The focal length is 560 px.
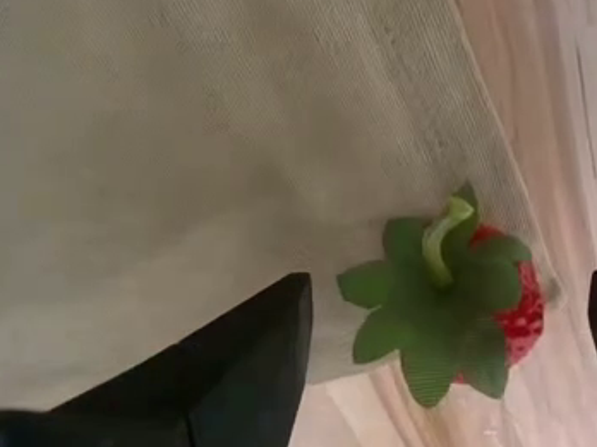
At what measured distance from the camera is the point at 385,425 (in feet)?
0.538

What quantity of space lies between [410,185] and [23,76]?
0.079 m

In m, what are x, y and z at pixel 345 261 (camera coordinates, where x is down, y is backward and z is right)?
(0.009, -0.132, 0.011)

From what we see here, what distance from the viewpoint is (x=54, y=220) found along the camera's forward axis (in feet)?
0.446

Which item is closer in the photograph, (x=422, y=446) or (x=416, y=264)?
(x=416, y=264)

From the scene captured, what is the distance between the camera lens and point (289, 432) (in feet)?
0.315

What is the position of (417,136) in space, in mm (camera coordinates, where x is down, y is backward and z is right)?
(-18, -112, 25)

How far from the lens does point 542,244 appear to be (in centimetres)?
12.2

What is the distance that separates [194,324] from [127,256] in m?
0.024

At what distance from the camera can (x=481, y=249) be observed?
0.114m

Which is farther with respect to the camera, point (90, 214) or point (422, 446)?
point (422, 446)

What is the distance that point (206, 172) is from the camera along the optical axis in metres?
0.123

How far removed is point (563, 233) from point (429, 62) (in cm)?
5.1

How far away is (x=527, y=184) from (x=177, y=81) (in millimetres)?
75

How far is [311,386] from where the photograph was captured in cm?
15.8

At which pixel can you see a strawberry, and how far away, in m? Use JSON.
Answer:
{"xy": [457, 302], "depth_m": 0.113}

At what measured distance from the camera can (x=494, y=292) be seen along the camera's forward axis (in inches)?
4.24
